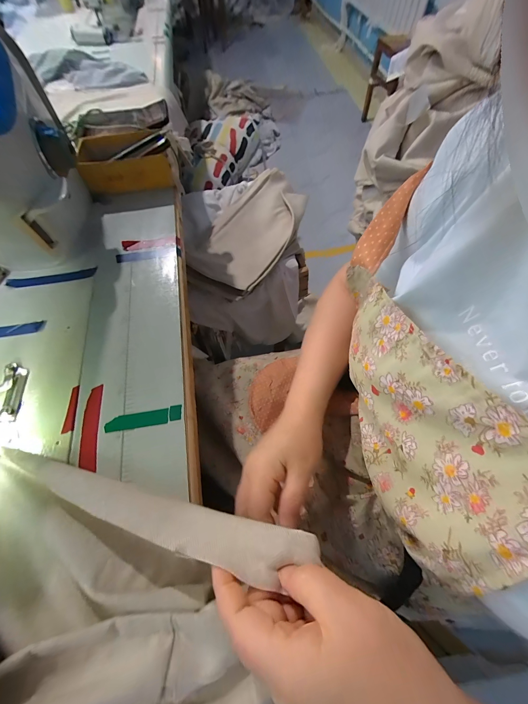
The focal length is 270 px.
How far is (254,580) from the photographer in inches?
7.08

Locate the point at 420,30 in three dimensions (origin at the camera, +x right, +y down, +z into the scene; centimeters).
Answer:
(34.3, -70.8, 60.2)

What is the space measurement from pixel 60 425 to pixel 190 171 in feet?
3.041

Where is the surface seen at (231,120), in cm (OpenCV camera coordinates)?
(-12.4, -89.2, 105.4)

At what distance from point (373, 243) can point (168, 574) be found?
1.096 ft

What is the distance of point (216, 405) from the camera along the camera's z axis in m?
0.453

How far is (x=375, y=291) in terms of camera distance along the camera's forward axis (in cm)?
23.8

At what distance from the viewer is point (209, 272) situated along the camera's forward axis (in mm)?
660

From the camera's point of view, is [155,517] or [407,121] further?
[407,121]

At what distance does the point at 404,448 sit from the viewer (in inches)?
8.28

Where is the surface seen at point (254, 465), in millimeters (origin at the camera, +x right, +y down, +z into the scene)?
(-9, 105, 254)

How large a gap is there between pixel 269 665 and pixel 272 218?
78.8 cm

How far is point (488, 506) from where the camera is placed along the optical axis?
6.09 inches

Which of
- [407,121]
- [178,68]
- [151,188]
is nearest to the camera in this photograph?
[151,188]

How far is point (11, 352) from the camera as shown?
336 mm

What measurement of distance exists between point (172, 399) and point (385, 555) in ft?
1.245

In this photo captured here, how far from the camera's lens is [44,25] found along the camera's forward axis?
1073 mm

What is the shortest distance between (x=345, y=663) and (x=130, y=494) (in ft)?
0.619

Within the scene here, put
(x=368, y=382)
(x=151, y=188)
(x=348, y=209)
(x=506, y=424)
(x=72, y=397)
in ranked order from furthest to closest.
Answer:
(x=348, y=209) > (x=151, y=188) > (x=72, y=397) > (x=368, y=382) > (x=506, y=424)

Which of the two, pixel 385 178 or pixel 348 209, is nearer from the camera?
pixel 385 178

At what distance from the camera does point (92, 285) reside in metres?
0.384

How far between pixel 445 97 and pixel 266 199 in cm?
42.1

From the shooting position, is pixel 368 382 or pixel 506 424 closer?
pixel 506 424
